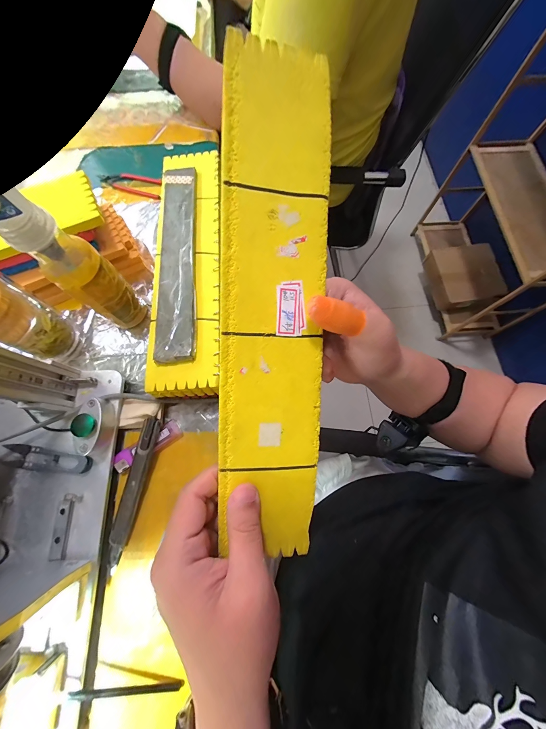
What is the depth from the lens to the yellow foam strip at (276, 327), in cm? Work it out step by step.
Edges: (276, 43), (272, 558)
Actual span across the view ≈ 35.7 cm
Apparent span = √((276 − 272)² + (558 − 43)²) = 515 px
Focal length ≈ 260 px
Distance = focal length × actual span / apparent span = 260 × 35.7 / 515 = 18.0 cm
